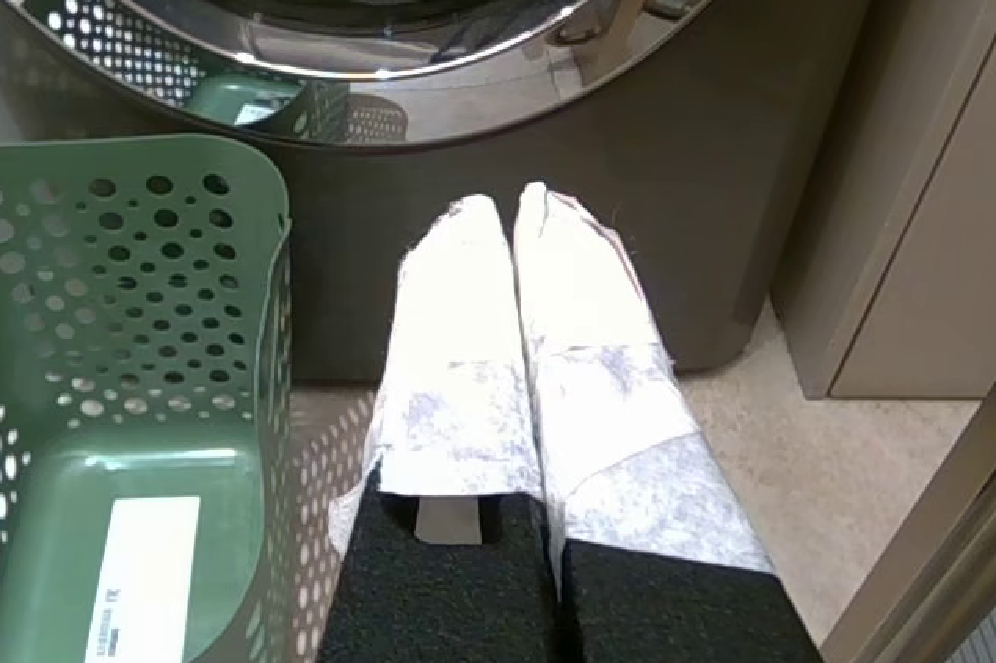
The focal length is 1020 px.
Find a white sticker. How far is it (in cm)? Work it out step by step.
Position in the image: (132, 593)
Opposite edges: (96, 592), (188, 607)
Apparent span = sqrt((188 - 96)**2 + (607 - 592)**2) = 93 px
Actual span ~ 7.2 cm
Depth = focal length * actual span / apparent span = 1020 * 7.2 / 93 = 79.0 cm
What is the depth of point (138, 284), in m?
0.756
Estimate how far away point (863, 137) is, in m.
0.753
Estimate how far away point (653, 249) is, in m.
0.793
